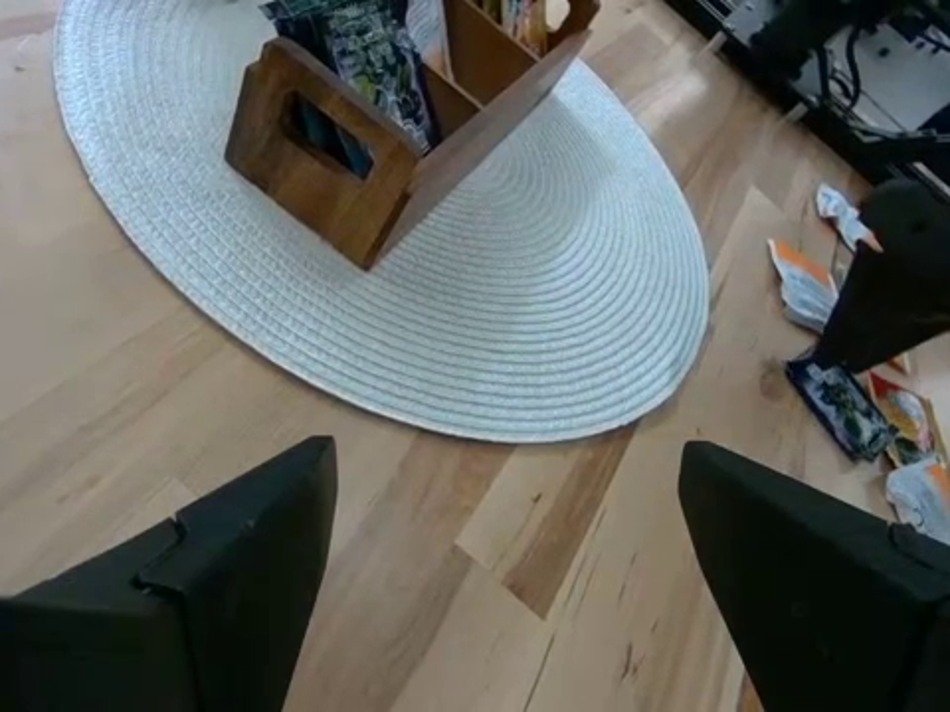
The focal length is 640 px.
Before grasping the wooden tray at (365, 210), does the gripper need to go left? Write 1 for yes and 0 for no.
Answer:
1
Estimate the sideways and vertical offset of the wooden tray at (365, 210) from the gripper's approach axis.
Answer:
2.0 inches to the left; 0.9 inches up
